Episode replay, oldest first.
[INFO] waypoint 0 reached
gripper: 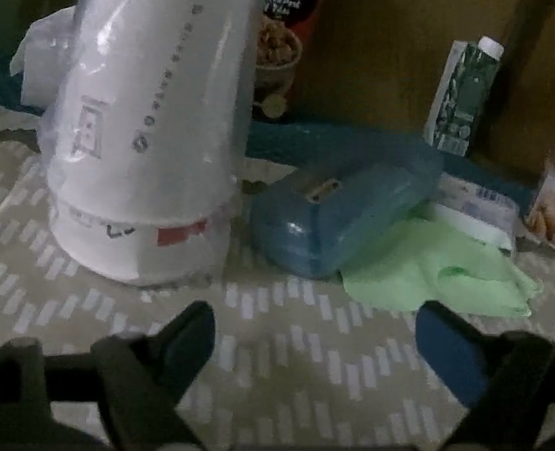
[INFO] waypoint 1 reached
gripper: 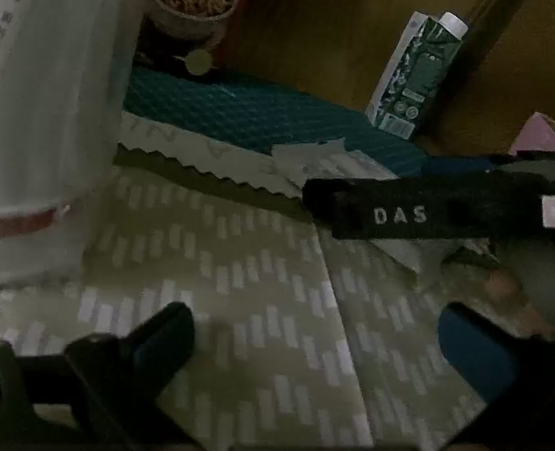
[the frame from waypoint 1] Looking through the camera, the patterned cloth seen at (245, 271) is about 20 centimetres away.
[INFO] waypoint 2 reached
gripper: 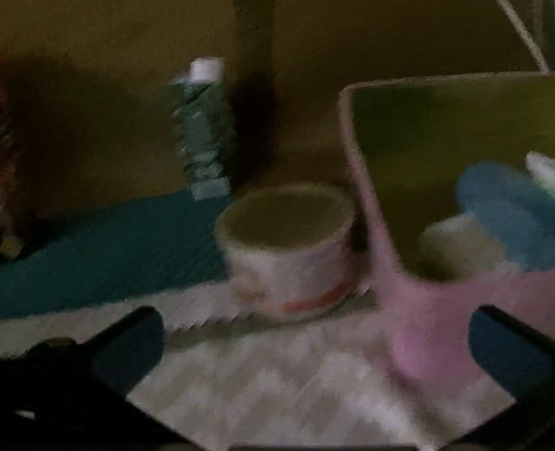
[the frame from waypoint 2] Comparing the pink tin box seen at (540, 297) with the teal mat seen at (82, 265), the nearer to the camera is the pink tin box.
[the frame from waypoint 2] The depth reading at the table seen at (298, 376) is 27 centimetres.
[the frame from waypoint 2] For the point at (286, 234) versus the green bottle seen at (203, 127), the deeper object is the green bottle seen at (203, 127).
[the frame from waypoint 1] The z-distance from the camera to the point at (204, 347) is 16 centimetres.
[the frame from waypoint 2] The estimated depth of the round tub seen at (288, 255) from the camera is 29 centimetres.
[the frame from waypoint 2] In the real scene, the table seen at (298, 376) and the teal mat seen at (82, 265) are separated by 22 centimetres, point to point.
